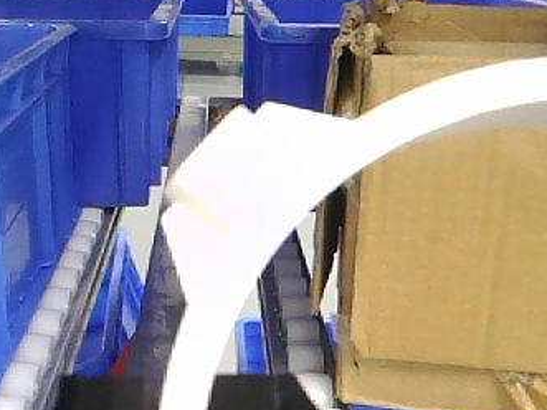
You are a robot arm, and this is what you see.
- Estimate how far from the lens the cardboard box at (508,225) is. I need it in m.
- Roughly 0.402 metres from the viewpoint.
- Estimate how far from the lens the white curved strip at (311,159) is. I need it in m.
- About 0.113 metres.
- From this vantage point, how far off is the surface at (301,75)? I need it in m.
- About 0.721 metres.
